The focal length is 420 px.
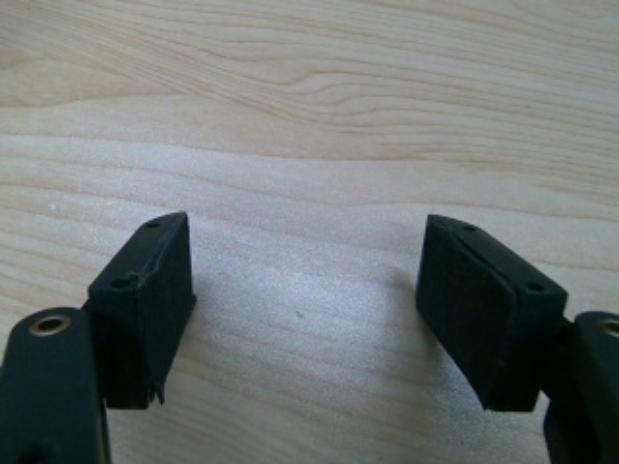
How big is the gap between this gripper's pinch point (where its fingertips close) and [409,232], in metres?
0.030

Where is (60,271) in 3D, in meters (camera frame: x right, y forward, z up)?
(-0.065, 0.105, -0.010)

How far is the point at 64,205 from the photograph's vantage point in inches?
4.51

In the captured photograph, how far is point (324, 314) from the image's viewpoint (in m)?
0.106

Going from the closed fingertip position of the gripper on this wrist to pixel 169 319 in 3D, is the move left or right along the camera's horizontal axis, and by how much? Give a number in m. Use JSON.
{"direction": "left", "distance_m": 0.025}

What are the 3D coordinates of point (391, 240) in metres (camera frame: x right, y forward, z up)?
(0.022, 0.118, -0.002)

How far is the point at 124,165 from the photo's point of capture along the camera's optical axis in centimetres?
12.3

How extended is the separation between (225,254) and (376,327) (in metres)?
0.043

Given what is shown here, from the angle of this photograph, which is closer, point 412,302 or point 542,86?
point 412,302

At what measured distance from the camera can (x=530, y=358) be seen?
70 mm

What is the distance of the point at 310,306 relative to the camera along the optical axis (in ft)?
0.351

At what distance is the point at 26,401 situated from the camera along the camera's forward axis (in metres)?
0.047

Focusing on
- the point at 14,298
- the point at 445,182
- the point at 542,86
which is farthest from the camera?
the point at 542,86

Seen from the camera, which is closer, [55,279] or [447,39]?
[55,279]

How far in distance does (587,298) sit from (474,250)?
5.7 cm

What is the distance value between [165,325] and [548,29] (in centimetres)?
17.9

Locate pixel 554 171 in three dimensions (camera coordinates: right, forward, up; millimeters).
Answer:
(74, 135, 19)

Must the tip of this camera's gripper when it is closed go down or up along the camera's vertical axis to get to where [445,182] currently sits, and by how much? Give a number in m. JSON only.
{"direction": "up", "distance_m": 0.021}

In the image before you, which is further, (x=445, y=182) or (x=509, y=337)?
(x=445, y=182)

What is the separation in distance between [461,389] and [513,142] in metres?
0.082

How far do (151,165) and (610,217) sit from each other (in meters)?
0.135

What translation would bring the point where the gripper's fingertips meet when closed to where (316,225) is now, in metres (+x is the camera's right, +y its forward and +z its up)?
(0.003, 0.006, 0.008)

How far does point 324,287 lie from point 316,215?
22mm

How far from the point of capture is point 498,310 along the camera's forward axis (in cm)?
7.1

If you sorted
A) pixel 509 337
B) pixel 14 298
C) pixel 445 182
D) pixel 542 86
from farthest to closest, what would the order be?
pixel 542 86
pixel 445 182
pixel 14 298
pixel 509 337

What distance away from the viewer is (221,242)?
11.3 centimetres

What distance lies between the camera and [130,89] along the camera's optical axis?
138 mm
